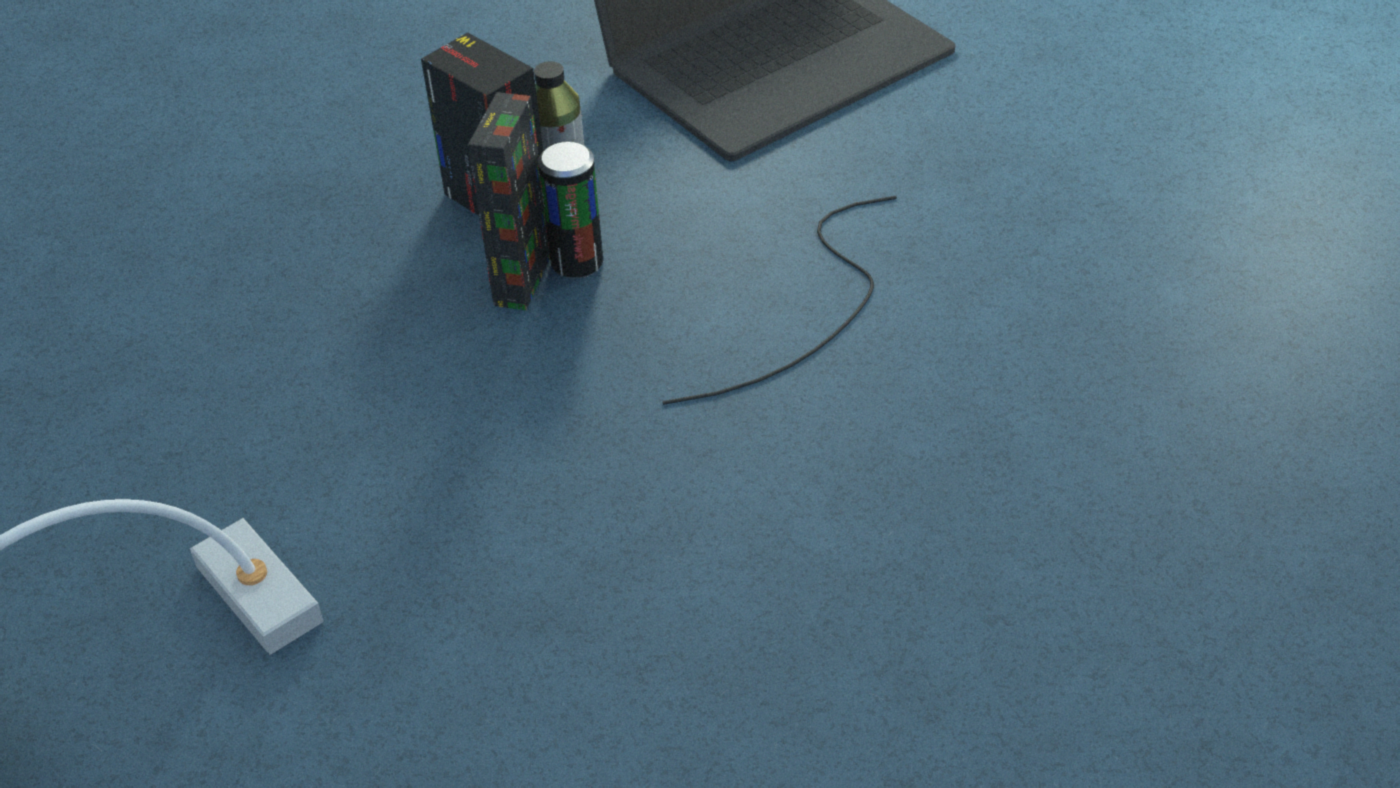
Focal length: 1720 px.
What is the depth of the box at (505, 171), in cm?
167.3
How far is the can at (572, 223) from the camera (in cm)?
174.5
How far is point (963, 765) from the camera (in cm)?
129.7
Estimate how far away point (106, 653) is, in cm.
140.0
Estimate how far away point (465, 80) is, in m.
1.662
